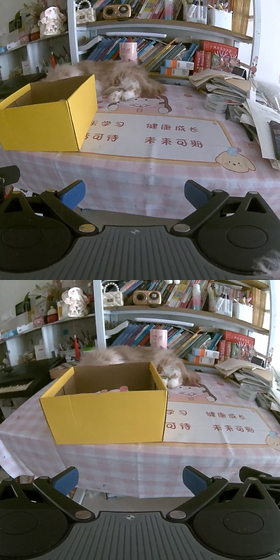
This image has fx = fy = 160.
How far is it from the keyboard piano at (5, 383) over to the surface at (267, 461)? Measure in m. Use a full sentence. The real-world distance between the keyboard piano at (5, 383) and the surface at (267, 461) is approximately 1.263 m.
Which is nearer to us in this shot, the keyboard piano at (5, 383) or the pink checked table at (29, 435)? Use a full sentence. Of the keyboard piano at (5, 383) and the pink checked table at (29, 435), the shallower in depth is the pink checked table.
What's the z-distance of the surface at (74, 423) from the camera? Measure in m. Use a full sentence. Relative to the camera, the surface at (74, 423) sits at a depth of 0.298 m.
Which one is more distant from the lens: the surface at (106, 416) or the surface at (225, 352)? Use a full sentence. Comparing the surface at (225, 352) and the surface at (106, 416), the more distant object is the surface at (225, 352).
what is distance between the yellow cardboard box at (105, 414) and the pink checked table at (29, 435)
Measure in m. Use a full sentence. The estimated distance from the pink checked table at (29, 435) to the yellow cardboard box at (105, 414) is 0.241 m.
